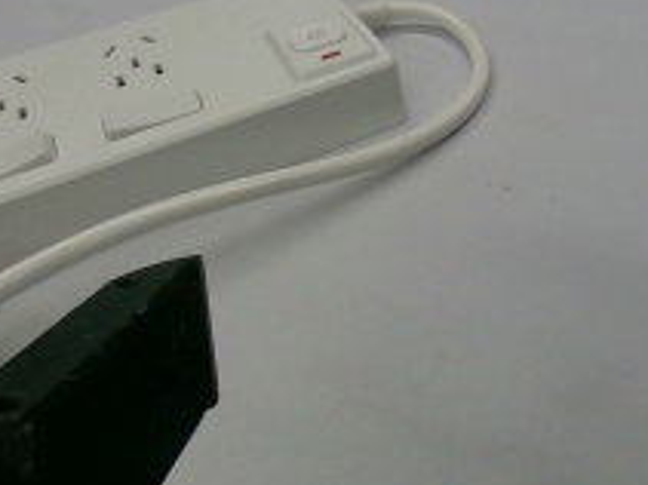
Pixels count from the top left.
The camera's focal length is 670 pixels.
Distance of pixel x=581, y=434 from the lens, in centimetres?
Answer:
13.9
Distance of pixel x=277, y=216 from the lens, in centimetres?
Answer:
21.0
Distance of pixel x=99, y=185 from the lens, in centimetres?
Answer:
21.0
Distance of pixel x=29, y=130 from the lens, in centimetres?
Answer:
22.6
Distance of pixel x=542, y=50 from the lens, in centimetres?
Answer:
24.4
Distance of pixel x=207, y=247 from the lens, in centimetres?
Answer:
20.8
